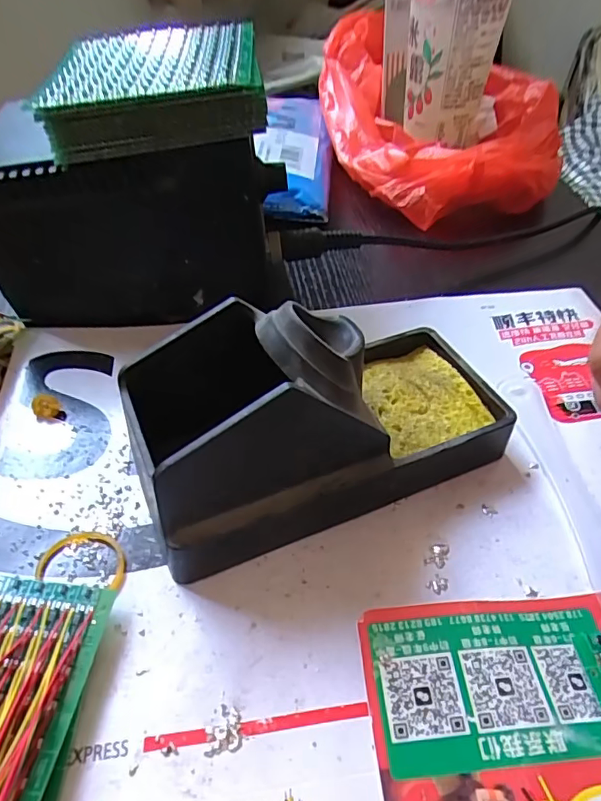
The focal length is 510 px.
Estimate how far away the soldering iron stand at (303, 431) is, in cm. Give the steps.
Edge pixels: (163, 555), (515, 413)
Physical size ≈ 14.9 cm
Size in the image = √((515 − 163)² + (555 − 413)²) = 380 px
Distance = focal length × physical size ÷ size in the image = 510 × 14.9 ÷ 380 = 20.0 cm
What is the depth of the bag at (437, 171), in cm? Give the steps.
Edge pixels: (319, 99), (559, 99)
Physical size ≈ 20.2 cm
Size in the image = 559 − 319 = 240 px
Distance = focal length × physical size ÷ size in the image = 510 × 20.2 ÷ 240 = 42.9 cm
